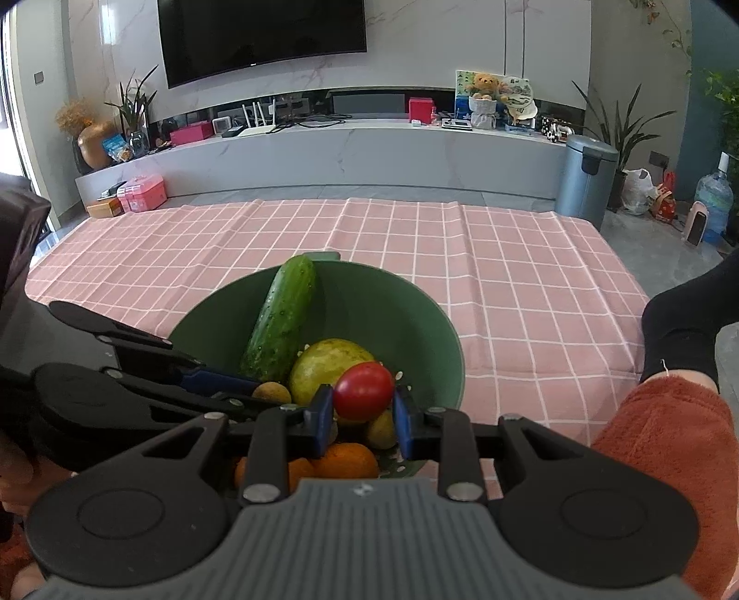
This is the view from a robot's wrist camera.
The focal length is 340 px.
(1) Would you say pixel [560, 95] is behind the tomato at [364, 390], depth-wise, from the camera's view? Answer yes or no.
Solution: Yes
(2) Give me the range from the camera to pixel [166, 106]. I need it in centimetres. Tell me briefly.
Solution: Relative to the camera, pixel [166, 106] sits at a depth of 166.7 cm.
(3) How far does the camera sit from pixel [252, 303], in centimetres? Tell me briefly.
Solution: Pixel [252, 303] is at a depth of 26.2 cm.
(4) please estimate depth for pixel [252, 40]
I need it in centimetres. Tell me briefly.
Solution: Measured from the camera, pixel [252, 40] is 131.5 cm away.
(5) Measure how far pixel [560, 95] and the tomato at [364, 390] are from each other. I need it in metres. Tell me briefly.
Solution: The segment joining pixel [560, 95] and the tomato at [364, 390] has a length of 1.961 m.
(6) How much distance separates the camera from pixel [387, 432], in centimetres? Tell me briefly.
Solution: Relative to the camera, pixel [387, 432] sits at a depth of 21.6 cm.
